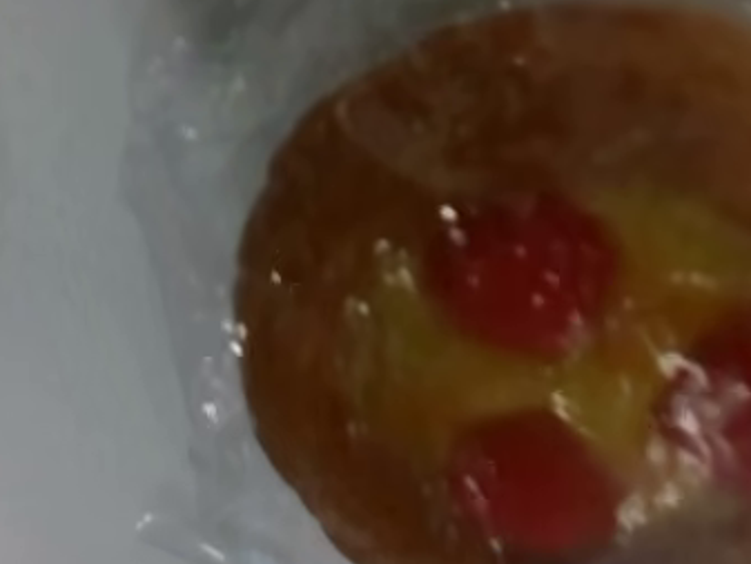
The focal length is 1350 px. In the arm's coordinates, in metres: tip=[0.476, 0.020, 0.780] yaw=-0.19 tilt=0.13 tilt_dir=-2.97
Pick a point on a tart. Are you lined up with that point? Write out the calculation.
Tart: pixel (616, 331)
Spot straight below the gripper: (508, 428)
Offset right in the image ≈ 0.009 m
Offset up in the image ≈ 0.011 m
Image right, in the arm's axes = (cos(yaw), sin(yaw)) = (cos(-0.19), sin(-0.19)) = (0.982, -0.189)
Image up, in the arm's axes = (-sin(yaw), cos(yaw)) = (0.189, 0.982)
Move = offset right × image right + offset up × image up = 0.009 × (0.982, -0.189) + 0.011 × (0.189, 0.982) = (0.011, 0.009) m
Goal = tip + move = (0.476, 0.020) + (0.011, 0.009) = (0.487, 0.029) m
Distance to move = √(0.011² + 0.009²) = 0.014 m
Lined up (within 0.02 m)? 0.014 < 0.02, so yes
